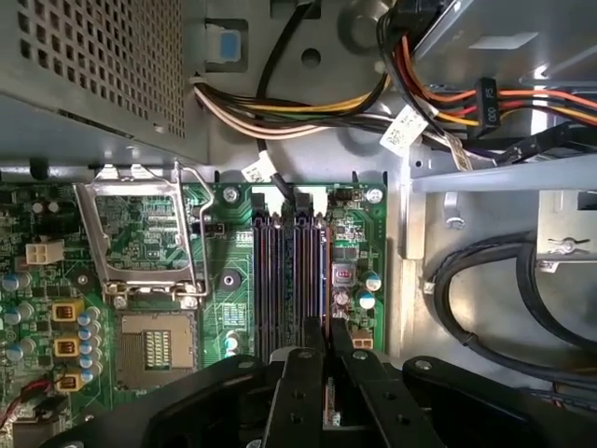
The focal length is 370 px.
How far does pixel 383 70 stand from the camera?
16.0 cm

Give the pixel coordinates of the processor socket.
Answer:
(154, 350)

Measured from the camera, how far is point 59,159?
0.165 metres

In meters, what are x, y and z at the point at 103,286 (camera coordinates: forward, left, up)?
(0.180, 0.097, -0.028)

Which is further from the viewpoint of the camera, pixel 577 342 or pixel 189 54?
pixel 577 342

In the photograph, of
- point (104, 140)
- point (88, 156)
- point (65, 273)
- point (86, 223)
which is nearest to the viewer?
point (104, 140)

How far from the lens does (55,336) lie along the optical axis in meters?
0.186

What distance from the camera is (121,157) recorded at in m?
0.135

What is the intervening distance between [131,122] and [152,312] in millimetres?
116

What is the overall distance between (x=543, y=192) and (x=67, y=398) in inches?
9.63

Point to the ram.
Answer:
(327,280)

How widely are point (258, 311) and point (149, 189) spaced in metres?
0.077

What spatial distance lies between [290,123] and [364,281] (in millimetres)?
86

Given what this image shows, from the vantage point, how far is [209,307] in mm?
188

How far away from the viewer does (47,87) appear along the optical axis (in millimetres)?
65

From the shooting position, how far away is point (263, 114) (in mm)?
178

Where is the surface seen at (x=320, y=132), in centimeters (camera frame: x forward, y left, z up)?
(19.0, -1.1, 5.0)

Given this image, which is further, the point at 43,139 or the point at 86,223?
the point at 86,223

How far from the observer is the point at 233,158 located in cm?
19.0
